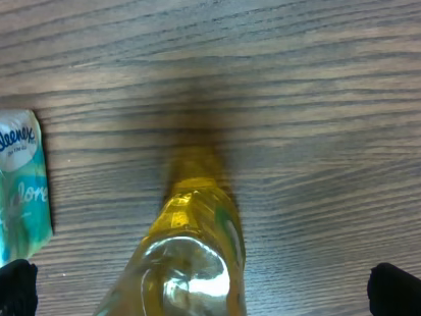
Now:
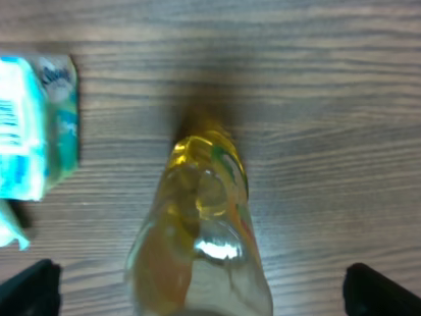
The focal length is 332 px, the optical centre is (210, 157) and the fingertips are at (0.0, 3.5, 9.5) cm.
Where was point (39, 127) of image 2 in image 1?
out of view
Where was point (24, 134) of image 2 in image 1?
out of view
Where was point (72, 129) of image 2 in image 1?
[41, 194]
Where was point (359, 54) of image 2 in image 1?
[369, 82]
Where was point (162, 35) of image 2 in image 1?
[138, 78]
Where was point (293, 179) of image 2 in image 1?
[304, 230]
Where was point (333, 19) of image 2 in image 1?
[335, 45]
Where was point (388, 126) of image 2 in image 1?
[411, 161]
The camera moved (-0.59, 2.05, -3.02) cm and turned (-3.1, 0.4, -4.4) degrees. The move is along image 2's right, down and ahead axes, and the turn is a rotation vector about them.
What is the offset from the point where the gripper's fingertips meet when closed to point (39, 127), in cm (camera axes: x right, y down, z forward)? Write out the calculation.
Same point in image 1: out of view, so can't triangulate
Depth: about 16.5 cm
Right of the camera = (x - centre x) * depth / focal length = (39 - 210) * 16.5 / 332 = -8.5 cm
Down from the camera = (y - centre y) * depth / focal length = (127 - 157) * 16.5 / 332 = -1.5 cm
From the fingertips = (right, down, depth) - fingertips = (-8.5, -1.5, 16.5) - (0.0, 3.5, 9.5) = (-8.5, -5.0, 7.0) cm
Between the fingers? no
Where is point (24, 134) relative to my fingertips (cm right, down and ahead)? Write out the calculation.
Same point in image 1: out of view, so can't triangulate
Depth: about 16.4 cm
Right of the camera = (x - centre x) * depth / focal length = (24 - 210) * 16.4 / 332 = -9.2 cm
Down from the camera = (y - centre y) * depth / focal length = (134 - 157) * 16.4 / 332 = -1.1 cm
From the fingertips = (right, down, depth) - fingertips = (-9.2, -1.1, 16.4) - (0.0, 3.5, 9.5) = (-9.2, -4.6, 6.9) cm
Between the fingers? no
